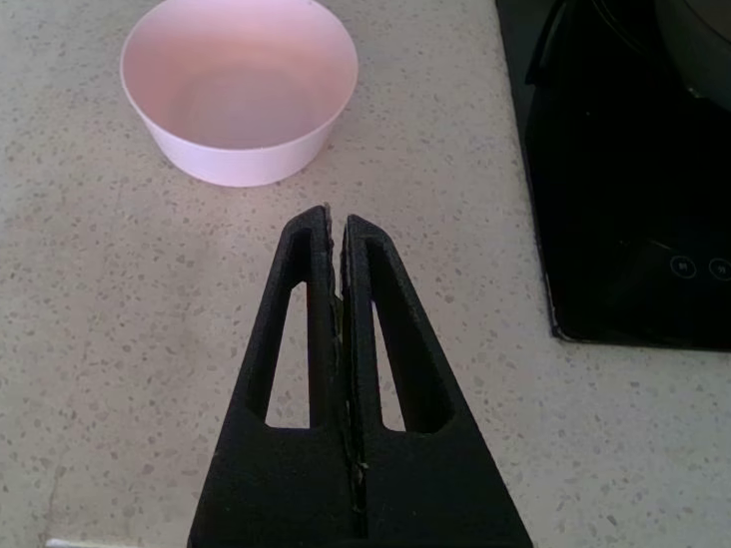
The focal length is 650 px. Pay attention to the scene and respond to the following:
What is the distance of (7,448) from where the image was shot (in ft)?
0.870

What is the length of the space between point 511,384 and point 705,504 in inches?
3.58

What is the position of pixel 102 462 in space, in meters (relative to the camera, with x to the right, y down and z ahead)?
(-0.114, 0.082, 0.269)

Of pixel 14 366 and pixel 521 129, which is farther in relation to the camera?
pixel 521 129

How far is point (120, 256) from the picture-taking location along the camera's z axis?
1.041 feet

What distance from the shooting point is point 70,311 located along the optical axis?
299 millimetres

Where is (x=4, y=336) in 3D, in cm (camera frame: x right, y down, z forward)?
(-17.2, 3.0, 28.8)

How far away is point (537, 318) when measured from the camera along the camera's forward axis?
334 millimetres

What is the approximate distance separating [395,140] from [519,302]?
11.7 cm

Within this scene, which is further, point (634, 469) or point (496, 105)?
point (496, 105)

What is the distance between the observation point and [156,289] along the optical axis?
311 mm

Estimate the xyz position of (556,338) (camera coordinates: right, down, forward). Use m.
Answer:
(0.090, 0.031, 0.330)

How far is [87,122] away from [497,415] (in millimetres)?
272

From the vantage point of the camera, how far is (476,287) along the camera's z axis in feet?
1.110

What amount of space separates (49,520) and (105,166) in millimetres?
187

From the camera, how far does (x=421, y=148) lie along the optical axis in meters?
0.381

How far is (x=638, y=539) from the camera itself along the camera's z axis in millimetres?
290

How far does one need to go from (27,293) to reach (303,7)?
21.7cm

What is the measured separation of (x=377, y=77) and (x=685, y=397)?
0.789 feet

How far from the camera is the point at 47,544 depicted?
0.250m

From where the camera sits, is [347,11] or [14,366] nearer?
[14,366]
